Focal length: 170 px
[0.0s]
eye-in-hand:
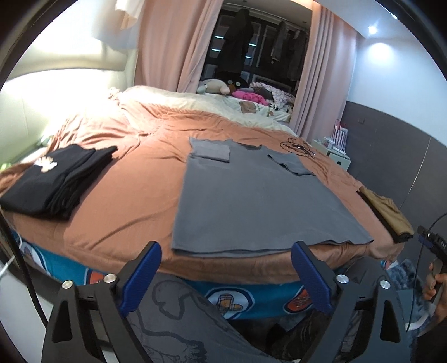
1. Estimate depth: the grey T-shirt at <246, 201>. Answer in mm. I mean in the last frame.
407
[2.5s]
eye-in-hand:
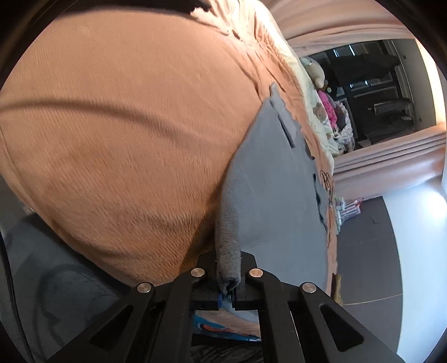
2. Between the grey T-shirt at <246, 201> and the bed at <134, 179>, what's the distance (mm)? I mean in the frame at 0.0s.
293
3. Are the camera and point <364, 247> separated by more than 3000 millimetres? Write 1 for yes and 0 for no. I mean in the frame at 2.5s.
0
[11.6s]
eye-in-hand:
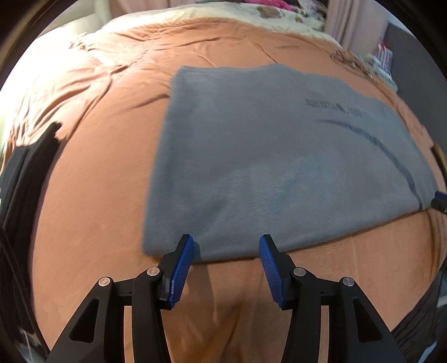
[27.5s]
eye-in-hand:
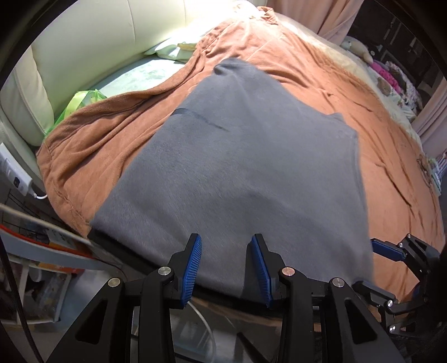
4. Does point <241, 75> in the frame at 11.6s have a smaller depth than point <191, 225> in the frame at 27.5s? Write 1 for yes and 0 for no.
0
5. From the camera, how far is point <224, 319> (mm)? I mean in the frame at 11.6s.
104
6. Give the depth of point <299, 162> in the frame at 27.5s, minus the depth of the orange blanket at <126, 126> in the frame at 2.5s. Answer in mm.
70
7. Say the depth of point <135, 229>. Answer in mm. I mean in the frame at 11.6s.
135
